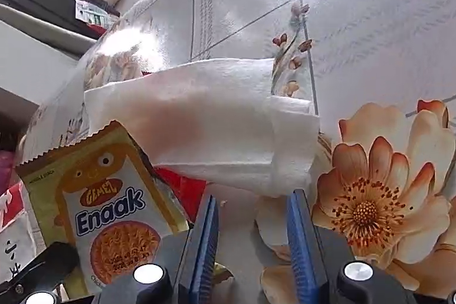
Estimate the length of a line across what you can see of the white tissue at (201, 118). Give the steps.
True span ~ 5.6 cm
Opposite edges: (201, 61), (201, 179)
Span in the image = 179 - 61 = 118 px
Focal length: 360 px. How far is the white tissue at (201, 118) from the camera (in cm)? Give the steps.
Distance from the camera = focal length * true span / span in the image = 360 * 5.6 / 118 = 17.1 cm
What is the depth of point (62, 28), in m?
1.355
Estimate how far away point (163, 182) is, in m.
0.172
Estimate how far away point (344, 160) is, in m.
0.145
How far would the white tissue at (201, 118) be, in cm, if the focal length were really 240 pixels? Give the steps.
Distance from the camera = focal length * true span / span in the image = 240 * 5.6 / 118 = 11.4 cm
